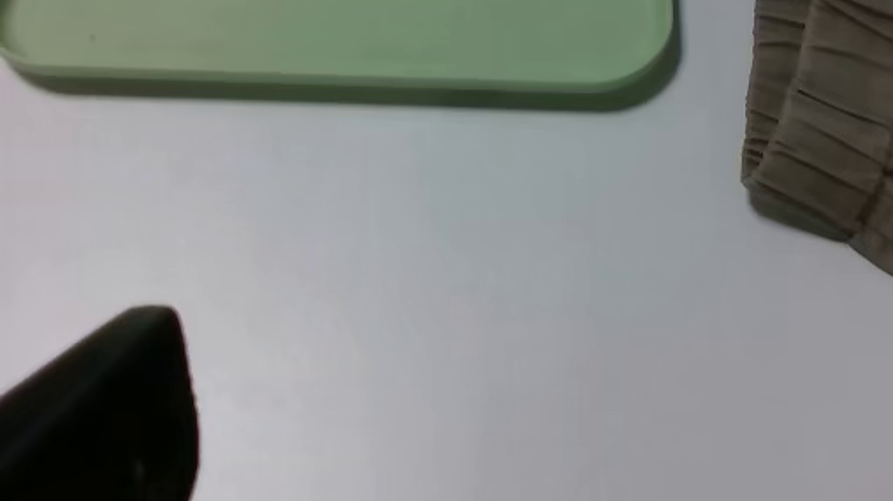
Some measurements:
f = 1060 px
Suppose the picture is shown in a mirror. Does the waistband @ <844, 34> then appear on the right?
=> No.
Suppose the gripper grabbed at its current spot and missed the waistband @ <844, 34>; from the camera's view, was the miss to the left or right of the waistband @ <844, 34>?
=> Left.
